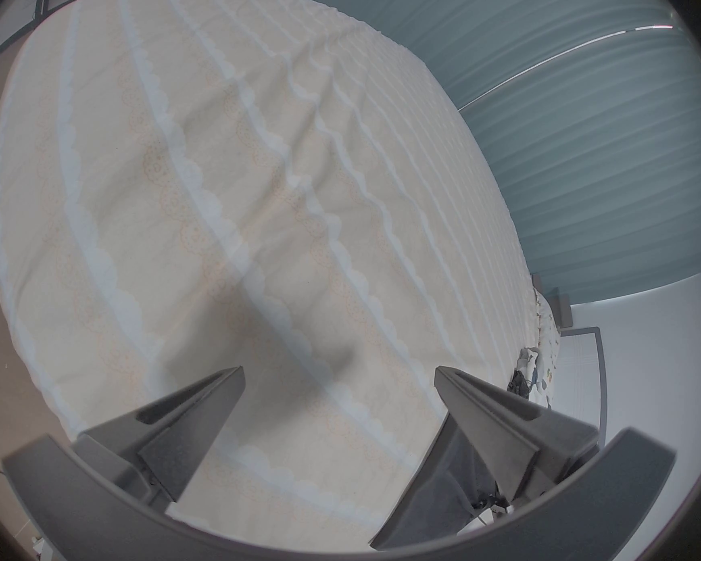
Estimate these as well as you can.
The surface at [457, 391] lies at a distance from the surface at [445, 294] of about two hundred twenty-six millimetres.
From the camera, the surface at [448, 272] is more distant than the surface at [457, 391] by two hundred twenty-four millimetres.
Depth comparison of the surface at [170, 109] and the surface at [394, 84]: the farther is the surface at [394, 84].
